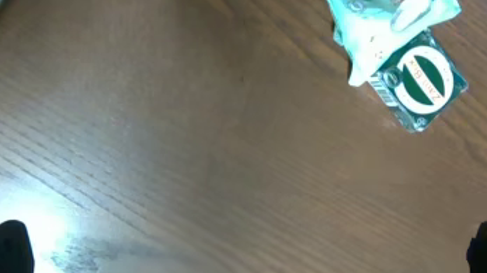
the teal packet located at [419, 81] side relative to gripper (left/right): Right
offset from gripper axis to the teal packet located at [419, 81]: 0.142 meters right and 0.088 meters down
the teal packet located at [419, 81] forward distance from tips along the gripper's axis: 0.269 meters
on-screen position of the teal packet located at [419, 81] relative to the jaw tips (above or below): Above
